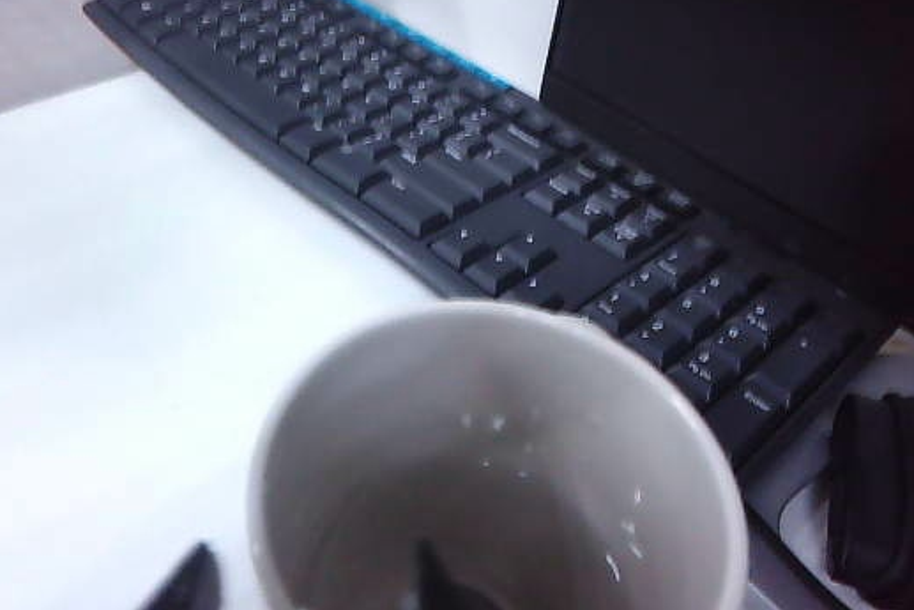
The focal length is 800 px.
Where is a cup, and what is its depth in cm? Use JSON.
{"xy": [499, 434], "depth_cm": 18.0}
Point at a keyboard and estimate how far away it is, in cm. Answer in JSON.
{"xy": [504, 204], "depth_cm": 34.6}
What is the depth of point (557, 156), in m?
0.375
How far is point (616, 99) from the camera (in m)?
0.278
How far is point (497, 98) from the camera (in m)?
0.416
